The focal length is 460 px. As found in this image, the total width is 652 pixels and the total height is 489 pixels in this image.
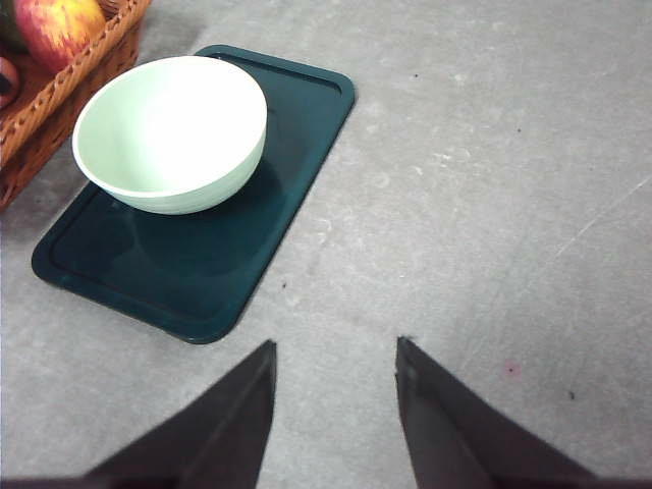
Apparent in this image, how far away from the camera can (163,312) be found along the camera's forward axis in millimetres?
311

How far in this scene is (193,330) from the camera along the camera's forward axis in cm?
30.3

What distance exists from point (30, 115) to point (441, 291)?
31.4 cm

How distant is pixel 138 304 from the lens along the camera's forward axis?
12.41 inches

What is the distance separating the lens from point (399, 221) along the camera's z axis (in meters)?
0.35

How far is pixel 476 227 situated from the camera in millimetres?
345

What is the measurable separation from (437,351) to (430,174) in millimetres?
145

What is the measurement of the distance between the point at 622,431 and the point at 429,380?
0.24 metres

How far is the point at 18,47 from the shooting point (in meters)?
0.42

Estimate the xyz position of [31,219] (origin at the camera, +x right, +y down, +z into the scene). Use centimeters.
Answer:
(-23.7, -1.9, 36.1)

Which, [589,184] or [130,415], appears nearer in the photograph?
[130,415]

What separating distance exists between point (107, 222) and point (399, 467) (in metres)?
0.27

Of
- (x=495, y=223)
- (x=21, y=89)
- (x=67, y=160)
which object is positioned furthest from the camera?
(x=21, y=89)

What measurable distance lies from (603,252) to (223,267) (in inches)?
10.71

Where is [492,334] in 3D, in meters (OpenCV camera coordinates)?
(0.104, 0.060, 0.304)

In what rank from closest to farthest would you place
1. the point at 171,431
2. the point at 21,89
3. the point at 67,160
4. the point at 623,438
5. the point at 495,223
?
the point at 171,431
the point at 623,438
the point at 495,223
the point at 67,160
the point at 21,89

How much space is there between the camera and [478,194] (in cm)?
36.0

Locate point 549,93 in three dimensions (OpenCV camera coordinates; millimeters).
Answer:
(191, -134, 412)

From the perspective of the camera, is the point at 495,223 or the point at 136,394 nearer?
the point at 136,394

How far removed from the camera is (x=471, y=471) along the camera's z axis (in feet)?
0.24

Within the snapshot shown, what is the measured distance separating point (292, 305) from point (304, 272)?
1.03 inches

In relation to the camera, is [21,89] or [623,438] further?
[21,89]

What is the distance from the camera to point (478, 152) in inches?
15.01
